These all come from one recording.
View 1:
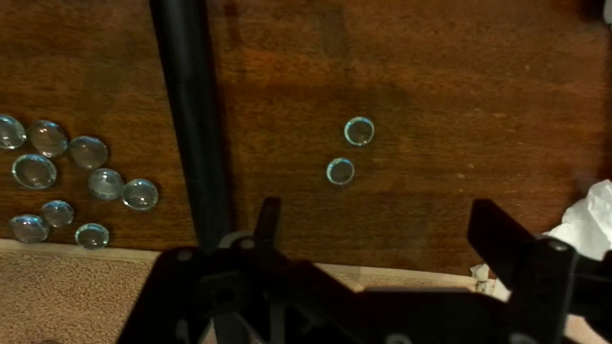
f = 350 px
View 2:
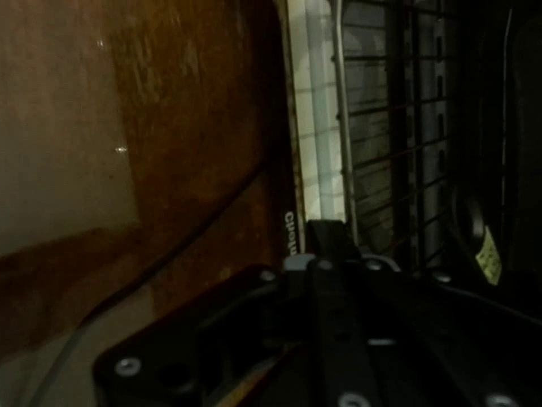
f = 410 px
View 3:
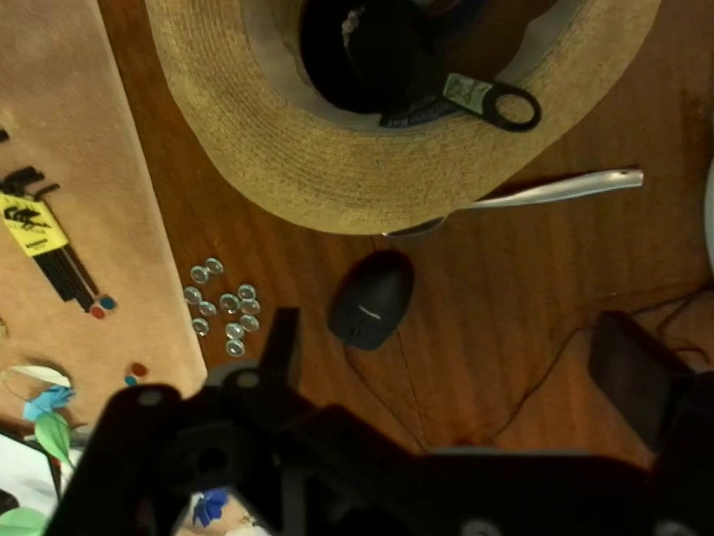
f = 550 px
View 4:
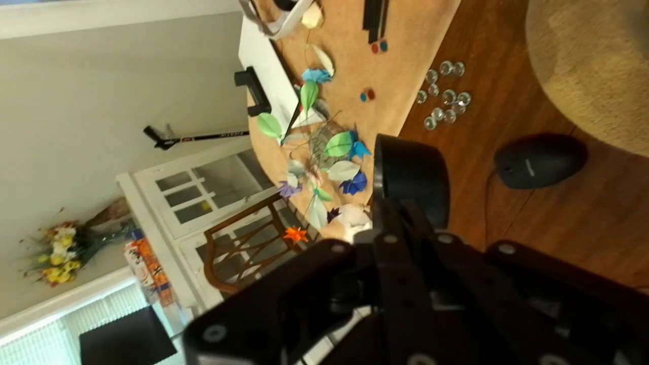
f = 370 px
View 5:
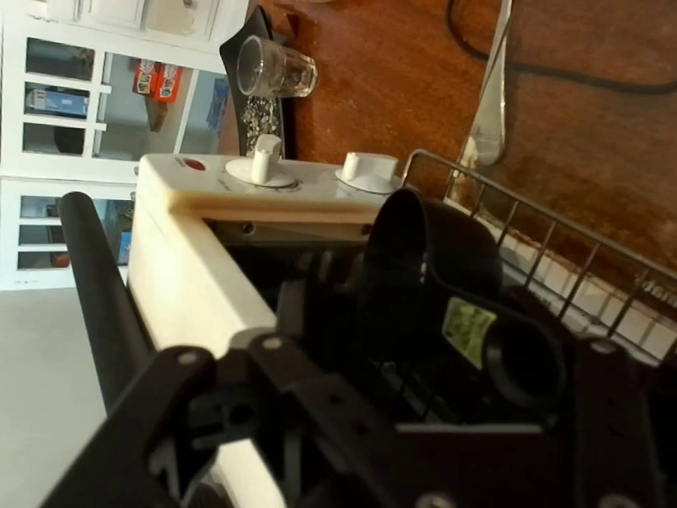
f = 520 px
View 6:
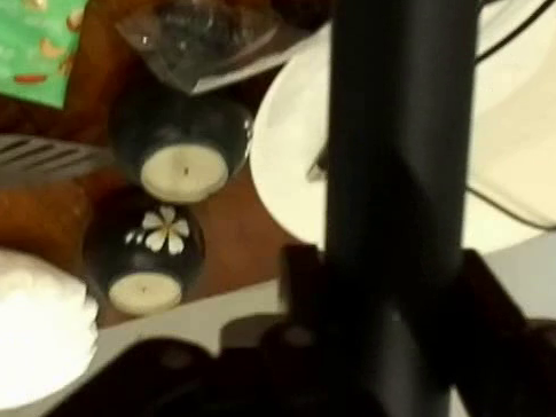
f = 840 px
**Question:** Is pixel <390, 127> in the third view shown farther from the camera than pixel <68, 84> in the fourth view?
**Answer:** No

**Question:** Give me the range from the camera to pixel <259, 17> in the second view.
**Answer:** 21.6 centimeters

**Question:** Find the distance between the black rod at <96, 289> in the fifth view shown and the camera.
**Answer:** 26.7 centimeters

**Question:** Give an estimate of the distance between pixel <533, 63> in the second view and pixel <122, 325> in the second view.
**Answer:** 36.7 centimeters

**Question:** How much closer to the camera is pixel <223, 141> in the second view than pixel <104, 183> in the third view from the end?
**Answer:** 201.5 centimeters

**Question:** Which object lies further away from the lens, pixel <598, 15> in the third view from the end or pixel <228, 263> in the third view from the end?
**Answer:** Pixel <228, 263> in the third view from the end

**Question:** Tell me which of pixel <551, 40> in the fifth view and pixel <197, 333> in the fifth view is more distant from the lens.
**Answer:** Pixel <551, 40> in the fifth view

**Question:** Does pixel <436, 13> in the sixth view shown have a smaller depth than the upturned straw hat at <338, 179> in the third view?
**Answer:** Yes

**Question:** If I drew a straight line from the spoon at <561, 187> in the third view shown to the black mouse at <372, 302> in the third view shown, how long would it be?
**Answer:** 18.2 centimeters

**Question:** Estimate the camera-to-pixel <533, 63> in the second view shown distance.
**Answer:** 35.0 centimeters

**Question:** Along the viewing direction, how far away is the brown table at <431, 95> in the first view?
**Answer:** 22.9 centimeters

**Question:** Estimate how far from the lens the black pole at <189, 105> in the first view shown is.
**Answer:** 18.7 centimeters

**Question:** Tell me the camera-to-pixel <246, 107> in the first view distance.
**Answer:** 20.9 centimeters

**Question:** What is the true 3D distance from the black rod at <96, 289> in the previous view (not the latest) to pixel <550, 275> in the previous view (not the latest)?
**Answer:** 25.3 centimeters

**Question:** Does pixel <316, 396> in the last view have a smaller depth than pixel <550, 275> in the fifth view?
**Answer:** Yes

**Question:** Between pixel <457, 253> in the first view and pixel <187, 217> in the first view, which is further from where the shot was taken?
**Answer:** Pixel <457, 253> in the first view

